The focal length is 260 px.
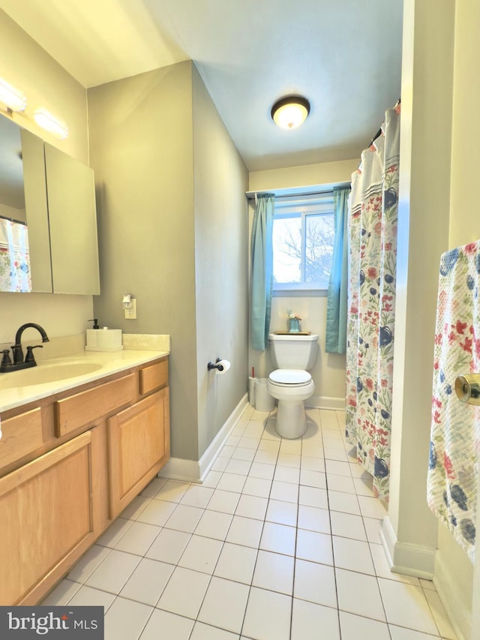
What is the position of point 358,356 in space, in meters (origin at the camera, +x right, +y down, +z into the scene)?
(0.72, 0.22, 1.56)

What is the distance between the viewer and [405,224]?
39.4 inches

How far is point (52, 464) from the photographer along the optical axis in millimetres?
893

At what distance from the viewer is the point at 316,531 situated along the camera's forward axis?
1.22 metres

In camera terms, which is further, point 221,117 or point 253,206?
point 253,206

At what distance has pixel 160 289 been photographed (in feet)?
5.08

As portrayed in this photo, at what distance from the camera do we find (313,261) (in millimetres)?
2684

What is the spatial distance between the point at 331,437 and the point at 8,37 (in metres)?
3.08

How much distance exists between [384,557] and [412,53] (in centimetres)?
199

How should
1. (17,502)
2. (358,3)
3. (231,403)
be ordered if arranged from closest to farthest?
(17,502)
(358,3)
(231,403)

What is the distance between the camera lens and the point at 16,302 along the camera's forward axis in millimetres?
1258

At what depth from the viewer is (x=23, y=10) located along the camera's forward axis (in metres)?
1.18

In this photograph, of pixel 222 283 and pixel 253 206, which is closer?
pixel 222 283

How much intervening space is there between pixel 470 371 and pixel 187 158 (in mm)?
1584

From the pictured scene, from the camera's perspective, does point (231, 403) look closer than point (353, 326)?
No

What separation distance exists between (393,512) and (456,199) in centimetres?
126

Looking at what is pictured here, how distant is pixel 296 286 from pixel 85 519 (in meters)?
2.36

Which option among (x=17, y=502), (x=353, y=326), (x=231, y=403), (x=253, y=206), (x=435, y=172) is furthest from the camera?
(x=253, y=206)

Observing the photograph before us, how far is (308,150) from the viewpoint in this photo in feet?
7.50

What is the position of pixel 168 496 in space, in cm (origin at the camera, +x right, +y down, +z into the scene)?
(-41, 100, 146)

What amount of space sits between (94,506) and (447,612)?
4.46 ft

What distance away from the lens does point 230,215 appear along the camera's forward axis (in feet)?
7.02

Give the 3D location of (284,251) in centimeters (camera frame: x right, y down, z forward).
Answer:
(48, -73, 275)
